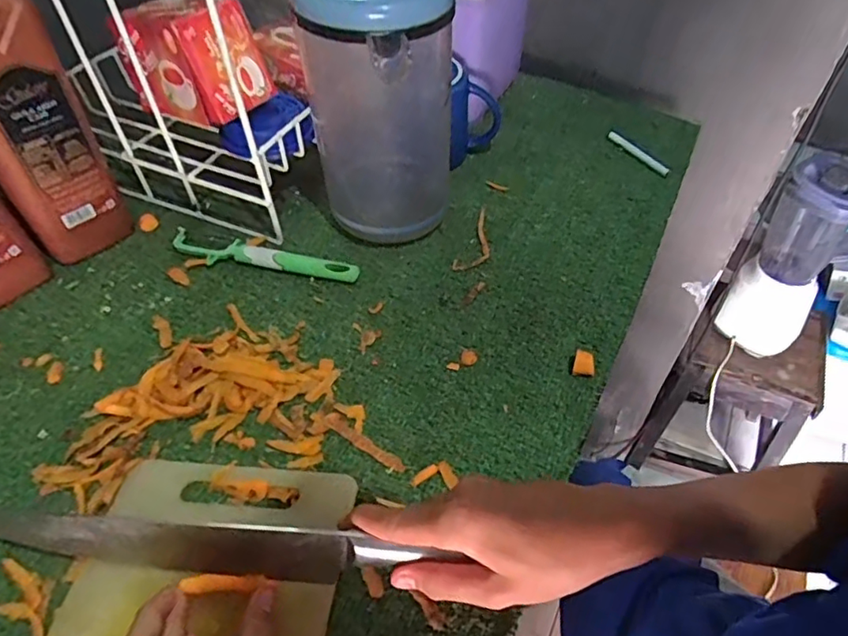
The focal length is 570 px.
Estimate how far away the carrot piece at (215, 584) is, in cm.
32.2
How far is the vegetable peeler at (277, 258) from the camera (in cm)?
51.5
